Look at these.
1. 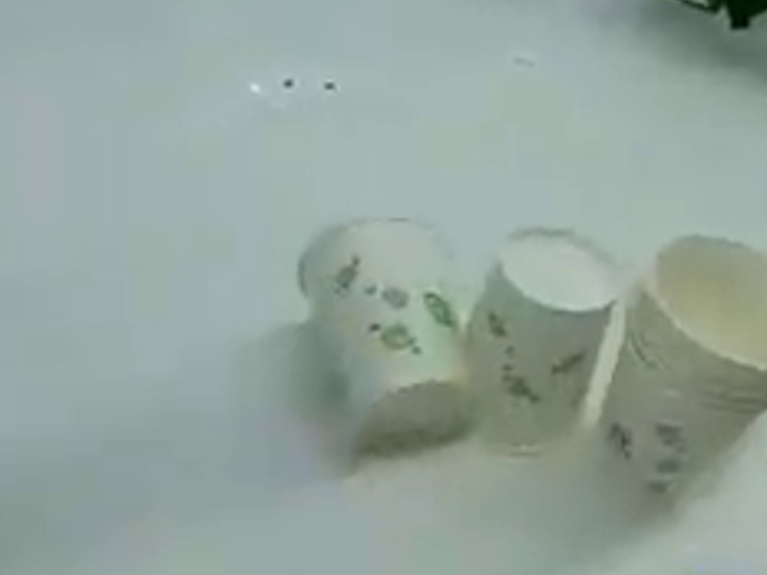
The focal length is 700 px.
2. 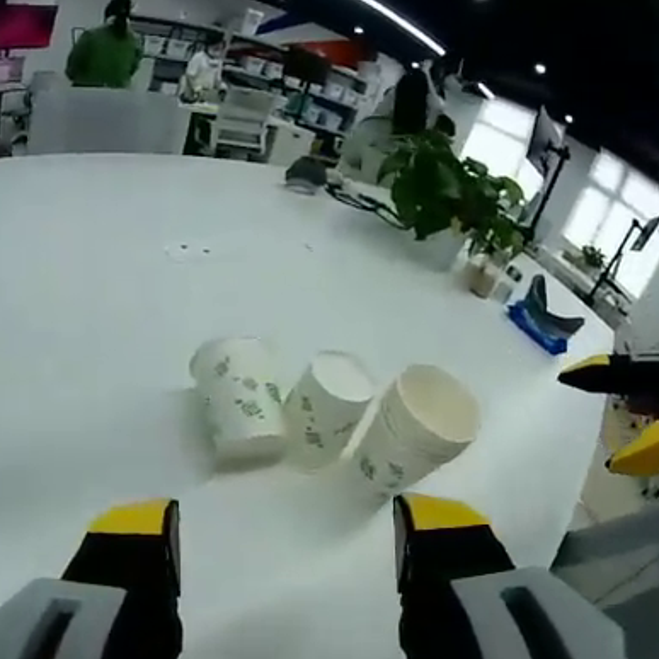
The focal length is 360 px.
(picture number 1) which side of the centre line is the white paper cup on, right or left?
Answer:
right
